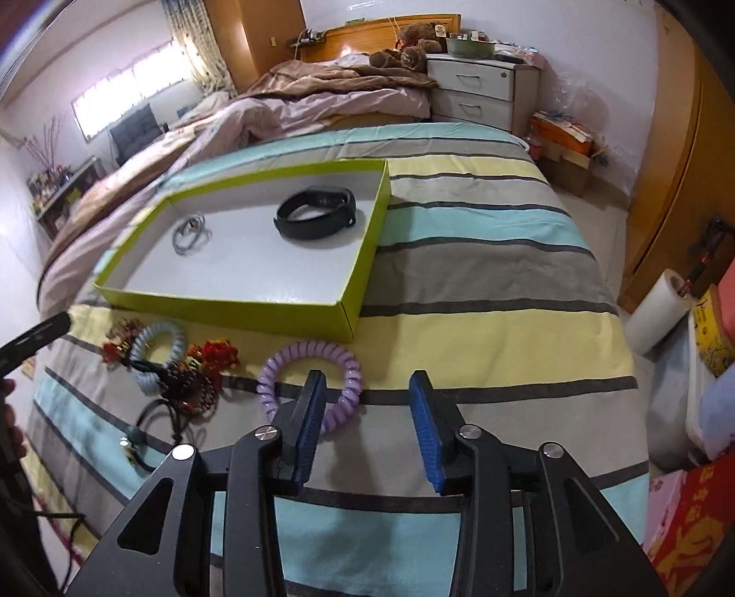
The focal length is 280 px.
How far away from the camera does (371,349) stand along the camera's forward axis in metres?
0.147

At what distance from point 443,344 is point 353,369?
0.048m

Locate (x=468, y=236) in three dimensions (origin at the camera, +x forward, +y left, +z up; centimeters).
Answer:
(18.3, -7.2, 5.0)

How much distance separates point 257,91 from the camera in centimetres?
151.9

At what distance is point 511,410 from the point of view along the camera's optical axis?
114mm

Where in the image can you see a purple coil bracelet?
(309, 376)

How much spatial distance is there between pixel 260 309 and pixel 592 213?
4.626ft

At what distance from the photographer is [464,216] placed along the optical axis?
19.8 centimetres

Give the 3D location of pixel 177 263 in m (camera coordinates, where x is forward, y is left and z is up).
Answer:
(0.223, 0.179, 0.043)

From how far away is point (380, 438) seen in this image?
0.388ft

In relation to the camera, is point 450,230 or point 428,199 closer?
point 450,230

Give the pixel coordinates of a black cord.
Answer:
[151, 431]

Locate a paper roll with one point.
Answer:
(656,316)

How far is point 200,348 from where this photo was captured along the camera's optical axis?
15.0 cm

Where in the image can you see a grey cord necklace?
(190, 233)

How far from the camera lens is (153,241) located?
260mm

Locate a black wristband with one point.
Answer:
(316, 213)

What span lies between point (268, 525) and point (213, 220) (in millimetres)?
287

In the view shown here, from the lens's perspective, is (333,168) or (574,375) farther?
(333,168)

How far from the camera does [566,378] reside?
4.54 inches

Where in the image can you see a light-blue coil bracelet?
[156, 351]

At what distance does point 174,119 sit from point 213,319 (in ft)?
9.909
